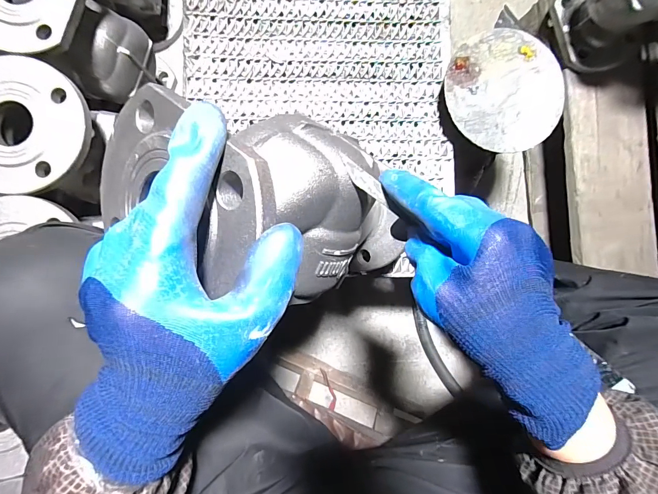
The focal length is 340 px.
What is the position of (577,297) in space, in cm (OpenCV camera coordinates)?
(26.4, 5.4, 35.9)

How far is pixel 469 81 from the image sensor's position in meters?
0.454

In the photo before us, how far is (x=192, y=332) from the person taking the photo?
0.157 m

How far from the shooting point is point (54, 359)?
0.719 feet

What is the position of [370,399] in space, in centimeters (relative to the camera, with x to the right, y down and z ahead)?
(8.1, 29.8, 65.9)

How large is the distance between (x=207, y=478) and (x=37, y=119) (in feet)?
1.404

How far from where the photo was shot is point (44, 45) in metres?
0.396

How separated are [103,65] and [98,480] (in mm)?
521

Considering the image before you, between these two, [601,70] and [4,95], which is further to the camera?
[601,70]

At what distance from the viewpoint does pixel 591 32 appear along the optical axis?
52.9 cm

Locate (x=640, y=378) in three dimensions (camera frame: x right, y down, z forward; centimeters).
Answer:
(26.1, 11.0, 28.3)

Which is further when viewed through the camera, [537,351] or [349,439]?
[349,439]

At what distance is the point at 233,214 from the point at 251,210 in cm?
1.3

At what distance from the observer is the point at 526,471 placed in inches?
8.93

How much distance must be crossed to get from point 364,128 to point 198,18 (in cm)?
28.1

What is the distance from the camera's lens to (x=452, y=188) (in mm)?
492

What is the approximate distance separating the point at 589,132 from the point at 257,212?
658 millimetres

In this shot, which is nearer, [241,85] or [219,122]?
[219,122]

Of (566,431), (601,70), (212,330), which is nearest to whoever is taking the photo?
(212,330)

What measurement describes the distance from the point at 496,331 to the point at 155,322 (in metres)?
0.174

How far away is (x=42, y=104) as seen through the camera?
39.2cm

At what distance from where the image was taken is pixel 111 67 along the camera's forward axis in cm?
48.2

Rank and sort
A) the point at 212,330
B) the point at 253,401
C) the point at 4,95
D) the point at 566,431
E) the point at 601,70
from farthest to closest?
1. the point at 601,70
2. the point at 4,95
3. the point at 253,401
4. the point at 566,431
5. the point at 212,330
